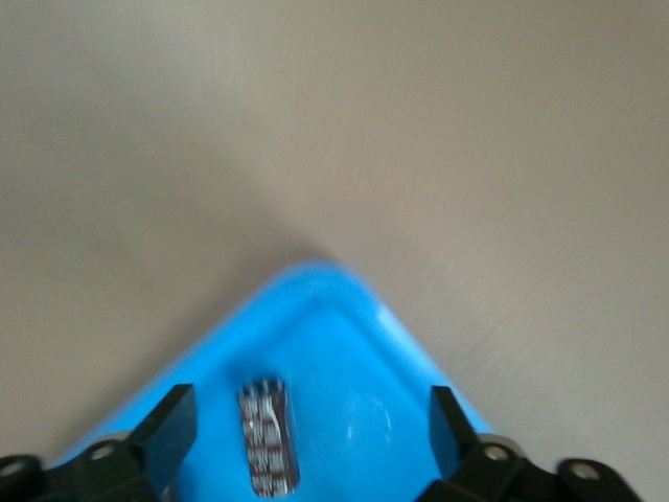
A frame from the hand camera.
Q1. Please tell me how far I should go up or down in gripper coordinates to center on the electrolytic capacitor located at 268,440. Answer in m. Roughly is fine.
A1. Down: 0.05 m.

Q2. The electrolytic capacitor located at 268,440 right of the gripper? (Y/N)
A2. N.

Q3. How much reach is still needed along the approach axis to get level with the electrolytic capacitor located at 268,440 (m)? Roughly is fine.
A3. 0.06 m.

